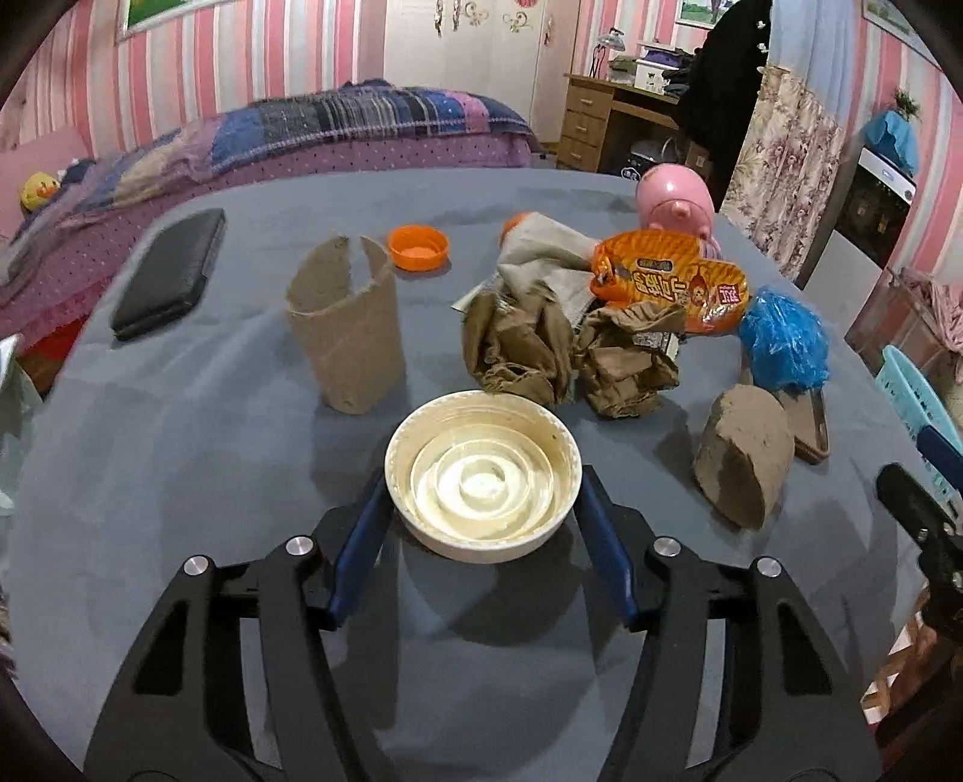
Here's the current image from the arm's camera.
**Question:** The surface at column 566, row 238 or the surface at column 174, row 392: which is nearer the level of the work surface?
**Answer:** The surface at column 174, row 392.

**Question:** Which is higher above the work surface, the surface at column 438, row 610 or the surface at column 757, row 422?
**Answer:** The surface at column 757, row 422.

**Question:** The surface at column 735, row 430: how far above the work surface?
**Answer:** Approx. 32 millimetres.

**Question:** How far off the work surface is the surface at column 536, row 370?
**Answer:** Approx. 30 millimetres.

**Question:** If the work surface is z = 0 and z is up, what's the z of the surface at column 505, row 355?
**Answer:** Approx. 31 millimetres.

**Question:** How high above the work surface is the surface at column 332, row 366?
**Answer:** Approx. 25 millimetres.

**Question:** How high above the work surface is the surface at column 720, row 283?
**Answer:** Approx. 25 millimetres.

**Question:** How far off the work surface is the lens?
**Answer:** Approx. 126 millimetres.

